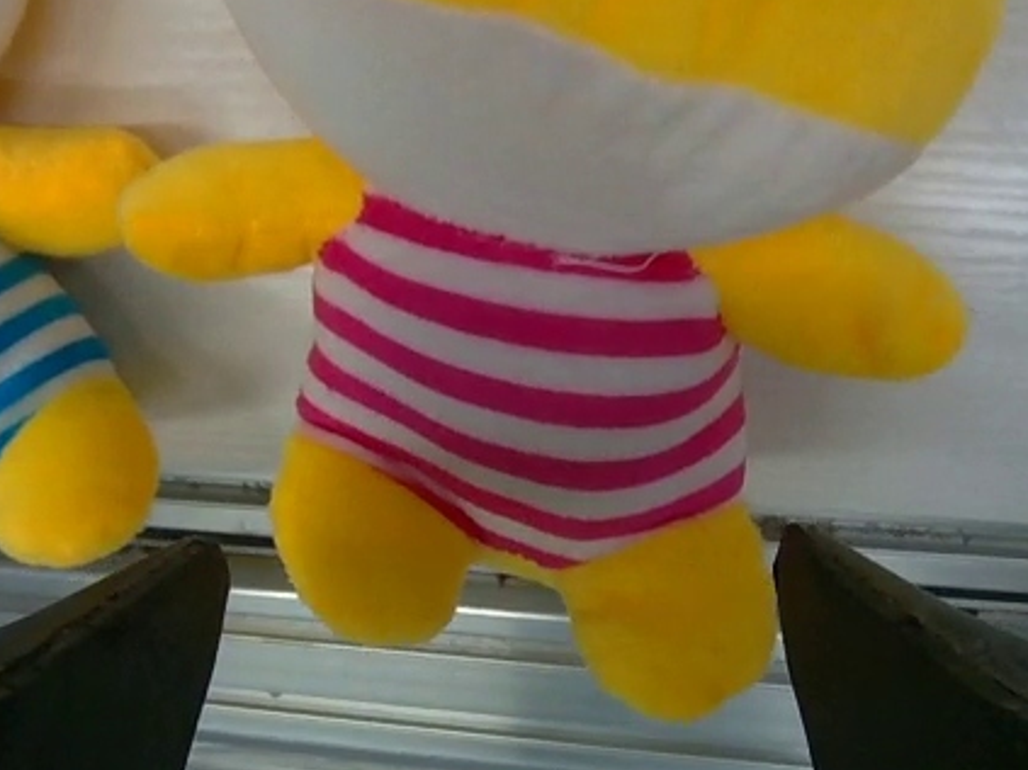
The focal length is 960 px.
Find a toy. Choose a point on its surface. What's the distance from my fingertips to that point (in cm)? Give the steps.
Where the fingertips would meet: at (498, 558), depth ≈ 14.9 cm
Toy: at (601, 81), depth ≈ 12.1 cm
Ahead = object depth - fingertip depth = 12.1 - 14.9 = -2.8 cm
Right of the fingertips ≈ 1.4 cm
Down from the fingertips ≈ -6.4 cm
Distance = √(ahead² + right² + down²) = √((-2.8)² + 1.4² + (-6.4)²) = 7.1 cm
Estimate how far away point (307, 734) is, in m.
0.297
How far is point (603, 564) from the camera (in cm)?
17.3
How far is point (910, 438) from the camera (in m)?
0.219
